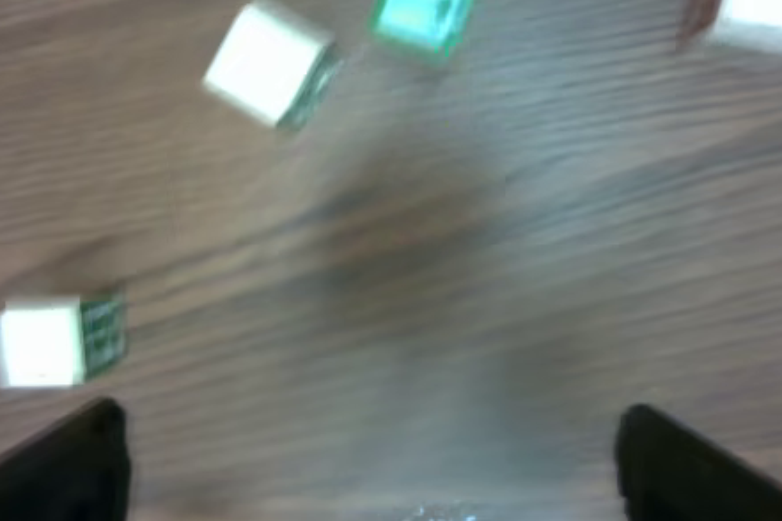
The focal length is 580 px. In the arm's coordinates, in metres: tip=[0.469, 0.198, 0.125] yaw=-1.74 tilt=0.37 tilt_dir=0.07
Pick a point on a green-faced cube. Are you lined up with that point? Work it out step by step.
Green-faced cube: pixel (59, 335)
Where the gripper would land: (418, 289)
Gap right in the image ≈ -0.131 m
Gap up in the image ≈ -0.016 m
Image right, in the arm's axes = (cos(yaw), sin(yaw)) = (cos(-1.74), sin(-1.74)) = (-0.168, -0.986)
Image up, in the arm's axes = (-sin(yaw), cos(yaw)) = (0.986, -0.168)
Move = gap right × image right + gap up × image up = -0.131 × (-0.168, -0.986) + (-0.016) × (0.986, -0.168) = (0.006, 0.132) m
New position = tip + move = (0.469, 0.198) + (0.006, 0.132) = (0.475, 0.330) m
Length of the move = √(0.006² + 0.132²) = 0.132 m
Lined up (within 0.02 m)? 0.132 ≥ 0.02, so no
